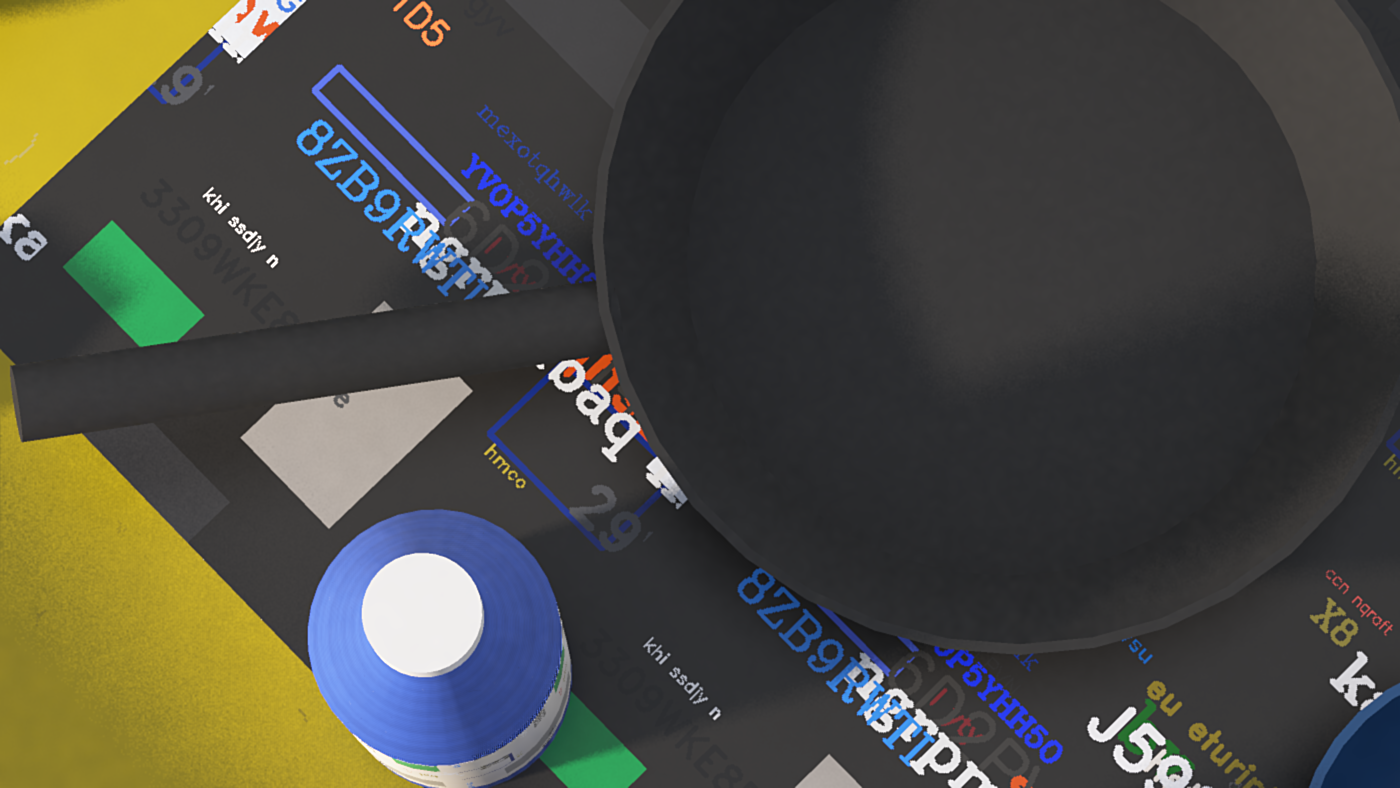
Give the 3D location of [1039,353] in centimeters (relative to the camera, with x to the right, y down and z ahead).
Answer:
(10.0, -1.2, 128.2)

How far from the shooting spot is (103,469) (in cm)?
128.0

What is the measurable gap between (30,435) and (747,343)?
0.214m

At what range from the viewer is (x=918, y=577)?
1.263 m

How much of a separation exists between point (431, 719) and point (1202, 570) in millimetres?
247

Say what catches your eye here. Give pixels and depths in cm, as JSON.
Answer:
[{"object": "pan", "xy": [943, 302], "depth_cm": 128.5}]

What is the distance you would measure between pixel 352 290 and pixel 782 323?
0.418 ft

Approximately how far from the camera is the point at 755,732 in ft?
4.163

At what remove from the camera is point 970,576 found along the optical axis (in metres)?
1.270

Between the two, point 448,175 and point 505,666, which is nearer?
point 505,666

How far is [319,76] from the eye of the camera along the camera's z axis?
51.11 inches

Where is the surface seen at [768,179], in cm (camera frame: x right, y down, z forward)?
(2.0, -6.3, 129.0)

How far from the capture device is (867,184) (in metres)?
1.290

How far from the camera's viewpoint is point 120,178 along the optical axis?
1.293 m

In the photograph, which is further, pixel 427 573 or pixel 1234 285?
pixel 1234 285

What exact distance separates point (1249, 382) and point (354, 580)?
298 millimetres

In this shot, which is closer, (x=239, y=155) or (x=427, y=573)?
(x=427, y=573)

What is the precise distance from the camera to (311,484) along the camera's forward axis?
127.9 cm
